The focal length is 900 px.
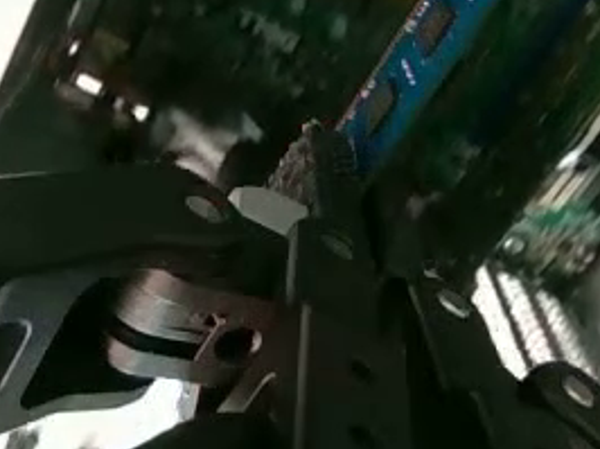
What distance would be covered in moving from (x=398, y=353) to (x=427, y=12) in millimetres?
86

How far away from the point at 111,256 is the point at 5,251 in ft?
0.04

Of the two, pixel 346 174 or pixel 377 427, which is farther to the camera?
pixel 346 174

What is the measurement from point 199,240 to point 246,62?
10.42 inches

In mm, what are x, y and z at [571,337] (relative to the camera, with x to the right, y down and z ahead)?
(116, 49, 385)

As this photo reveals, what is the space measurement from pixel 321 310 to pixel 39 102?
0.719 feet

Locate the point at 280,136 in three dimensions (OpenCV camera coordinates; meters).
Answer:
(-0.007, -0.031, 0.321)

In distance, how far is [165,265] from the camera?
0.352 ft

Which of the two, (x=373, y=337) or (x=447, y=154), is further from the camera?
(x=447, y=154)

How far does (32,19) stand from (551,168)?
184 mm

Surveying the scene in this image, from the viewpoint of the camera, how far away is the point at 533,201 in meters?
0.32

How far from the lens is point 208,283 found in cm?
11.2

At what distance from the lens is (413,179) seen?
1.291 ft

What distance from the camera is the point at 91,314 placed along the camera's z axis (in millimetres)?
110

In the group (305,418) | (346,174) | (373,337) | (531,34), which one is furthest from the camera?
(531,34)

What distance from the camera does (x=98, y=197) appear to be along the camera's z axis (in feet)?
0.35

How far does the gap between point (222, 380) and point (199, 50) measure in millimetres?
265

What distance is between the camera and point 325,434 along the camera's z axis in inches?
3.28

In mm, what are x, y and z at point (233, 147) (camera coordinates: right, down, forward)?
(-21, -24, 286)

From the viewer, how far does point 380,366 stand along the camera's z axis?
0.10m

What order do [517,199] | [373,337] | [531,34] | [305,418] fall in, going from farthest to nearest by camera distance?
[531,34], [517,199], [373,337], [305,418]

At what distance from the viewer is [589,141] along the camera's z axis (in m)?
0.31

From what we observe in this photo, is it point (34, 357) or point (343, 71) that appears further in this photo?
point (343, 71)
